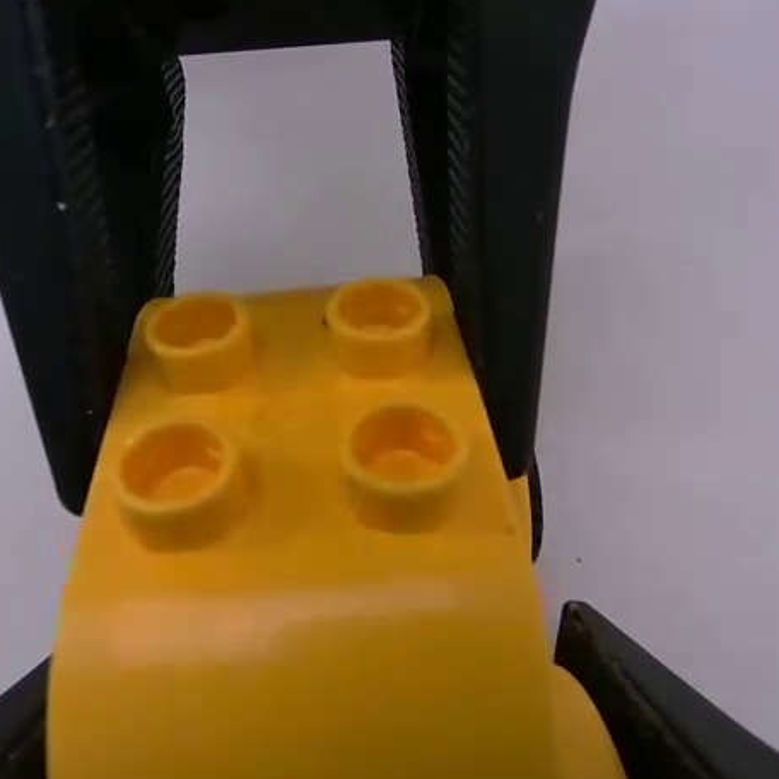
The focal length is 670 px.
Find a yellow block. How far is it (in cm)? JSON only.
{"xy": [301, 605], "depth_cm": 5.3}
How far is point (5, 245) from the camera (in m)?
0.06
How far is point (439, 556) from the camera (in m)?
0.06
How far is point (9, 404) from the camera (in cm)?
14.4
